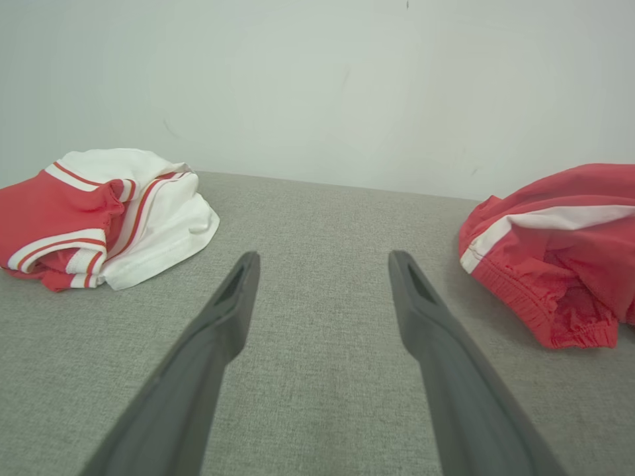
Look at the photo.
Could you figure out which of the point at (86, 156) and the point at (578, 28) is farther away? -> point at (578, 28)
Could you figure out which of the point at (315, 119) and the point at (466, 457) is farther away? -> point at (315, 119)
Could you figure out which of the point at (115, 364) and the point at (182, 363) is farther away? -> point at (115, 364)
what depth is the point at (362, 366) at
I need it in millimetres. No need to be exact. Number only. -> 203
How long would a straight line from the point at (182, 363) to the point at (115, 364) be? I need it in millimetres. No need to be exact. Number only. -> 171
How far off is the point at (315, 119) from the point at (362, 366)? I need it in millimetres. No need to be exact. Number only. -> 494
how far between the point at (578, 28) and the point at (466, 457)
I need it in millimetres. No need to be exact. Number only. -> 708
